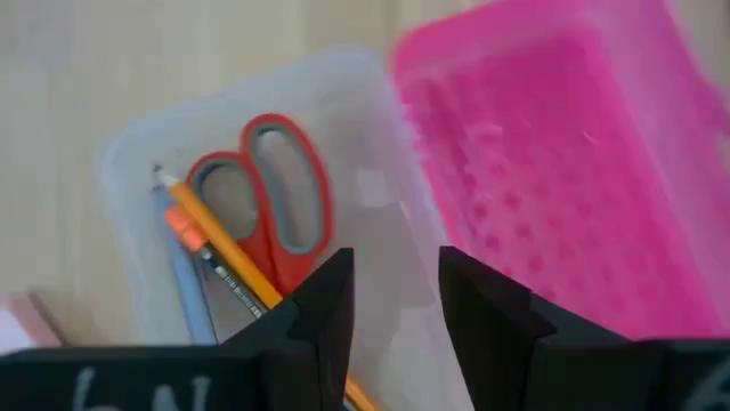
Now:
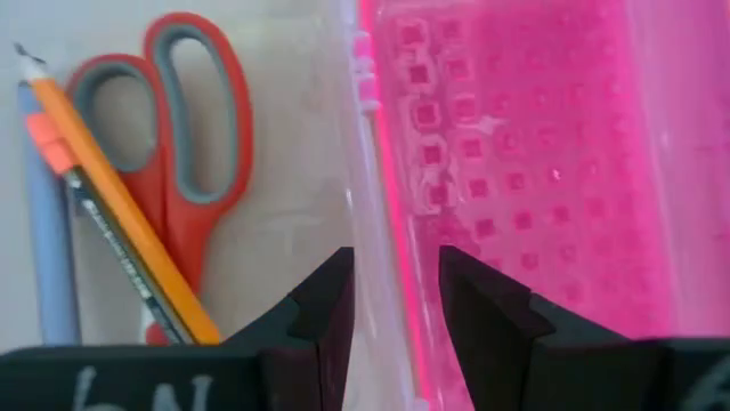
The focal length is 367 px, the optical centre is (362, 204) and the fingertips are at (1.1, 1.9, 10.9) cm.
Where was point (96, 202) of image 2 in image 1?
[224, 267]
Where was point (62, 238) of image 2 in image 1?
[201, 299]
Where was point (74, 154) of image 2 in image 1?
[204, 233]
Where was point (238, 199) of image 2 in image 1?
[326, 247]
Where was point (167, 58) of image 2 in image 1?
[258, 149]
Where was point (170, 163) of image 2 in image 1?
[271, 227]
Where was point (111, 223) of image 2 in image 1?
[237, 280]
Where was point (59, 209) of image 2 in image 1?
[195, 276]
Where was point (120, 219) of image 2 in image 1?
[243, 276]
